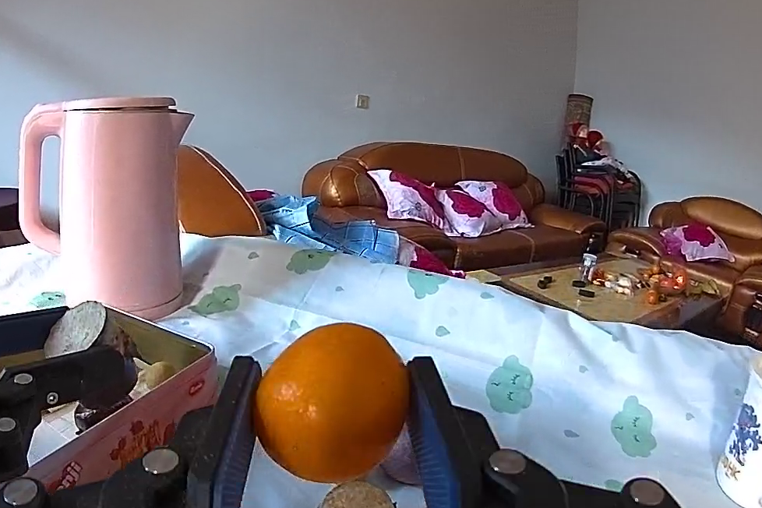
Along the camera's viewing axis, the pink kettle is 448 millimetres out.
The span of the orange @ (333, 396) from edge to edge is 37 millimetres.
